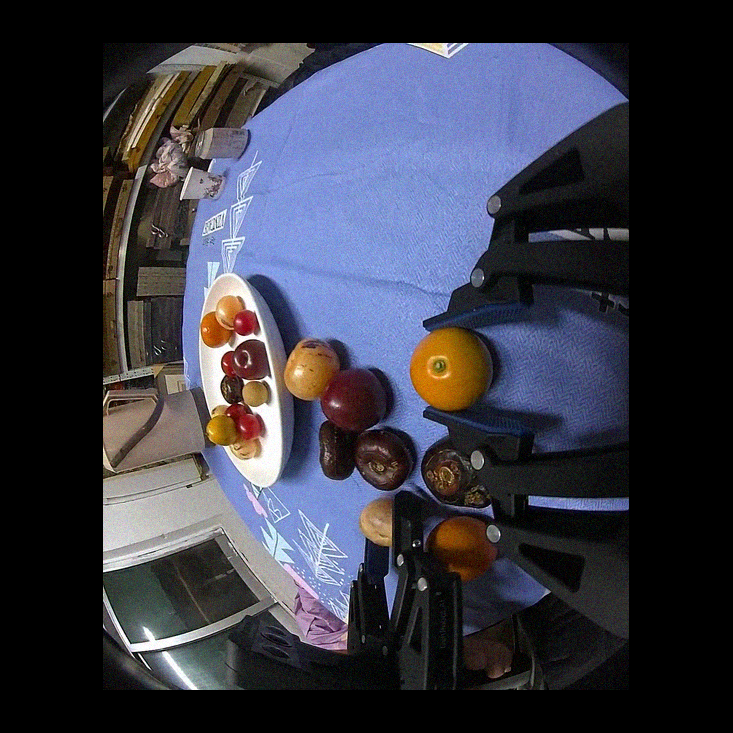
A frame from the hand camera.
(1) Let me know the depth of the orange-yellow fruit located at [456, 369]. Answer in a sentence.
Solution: Its depth is about 9.5 centimetres.
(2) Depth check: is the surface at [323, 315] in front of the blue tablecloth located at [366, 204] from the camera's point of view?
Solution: nope
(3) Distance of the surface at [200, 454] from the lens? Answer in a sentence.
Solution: It's roughly 138.9 centimetres from the lens.
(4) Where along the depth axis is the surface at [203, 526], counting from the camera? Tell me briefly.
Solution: Around 101.2 centimetres.
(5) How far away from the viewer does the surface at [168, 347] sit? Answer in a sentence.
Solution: The depth is 110.4 centimetres.
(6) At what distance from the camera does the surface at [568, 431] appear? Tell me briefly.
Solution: 9.0 centimetres or so.
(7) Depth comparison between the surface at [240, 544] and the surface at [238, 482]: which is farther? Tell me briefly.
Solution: the surface at [240, 544]
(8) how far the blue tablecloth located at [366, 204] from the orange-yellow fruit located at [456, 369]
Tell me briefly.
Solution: Roughly 13.0 centimetres in a straight line.
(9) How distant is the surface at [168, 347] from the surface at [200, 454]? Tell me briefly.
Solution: Somewhere around 78.2 centimetres.
